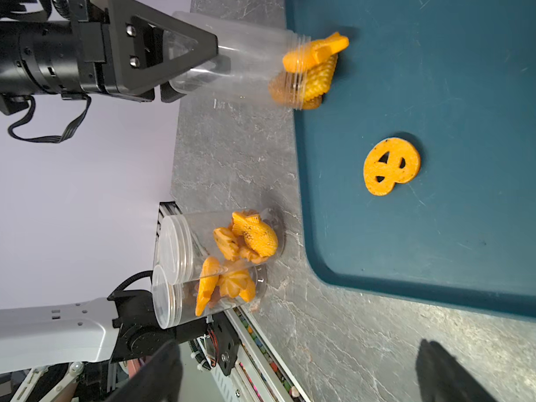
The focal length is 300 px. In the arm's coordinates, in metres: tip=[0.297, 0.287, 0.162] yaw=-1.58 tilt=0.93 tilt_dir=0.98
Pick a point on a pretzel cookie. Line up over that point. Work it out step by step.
Pretzel cookie: at (391, 165)
Going straight down, the gripper lands at: (472, 275)
Offset right in the picture: about -0.055 m
Offset up in the picture: about 0.070 m
Picture right, in the arm's axes = (cos(yaw), sin(yaw)) = (cos(-1.58), sin(-1.58)) = (-0.009, -1.000)
Picture up, in the arm's axes = (-sin(yaw), cos(yaw)) = (1.000, -0.009)
Move = offset right * picture right + offset up * picture up = -0.055 * (-0.009, -1.000) + 0.070 * (1.000, -0.009) = (0.070, 0.054) m
Target = tip + move = (0.297, 0.287) + (0.070, 0.054) = (0.367, 0.341) m
Distance to move = sqrt(0.070^2 + 0.054^2) = 0.088 m
Lined up before moving (within 0.02 m)? 0.088 >= 0.02, so no
